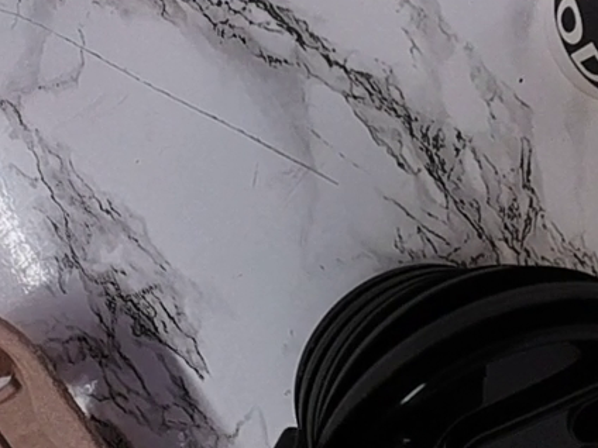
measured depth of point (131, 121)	173mm
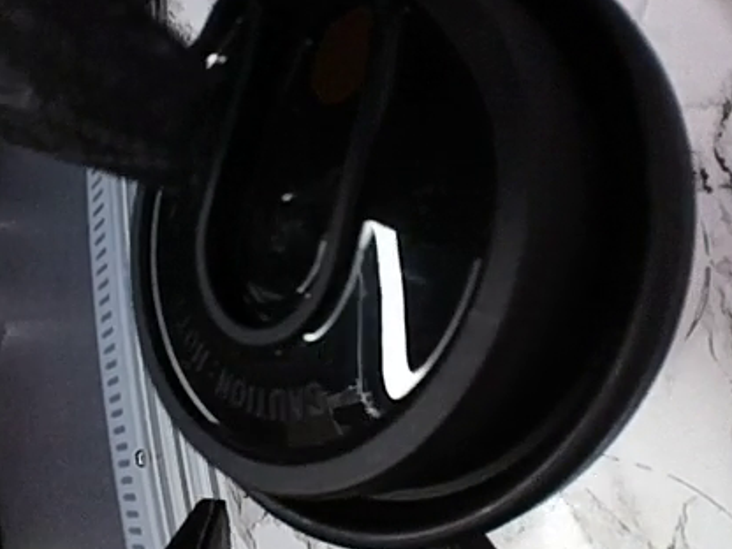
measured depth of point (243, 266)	82mm
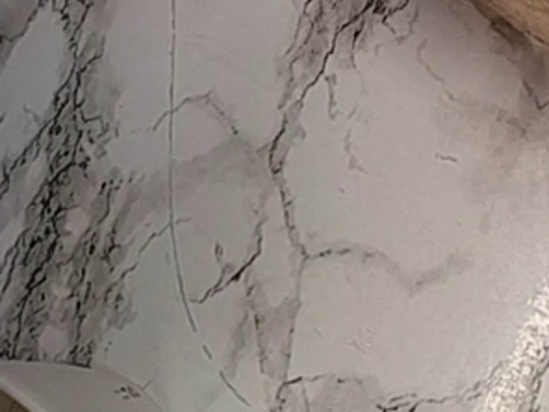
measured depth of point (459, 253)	202mm
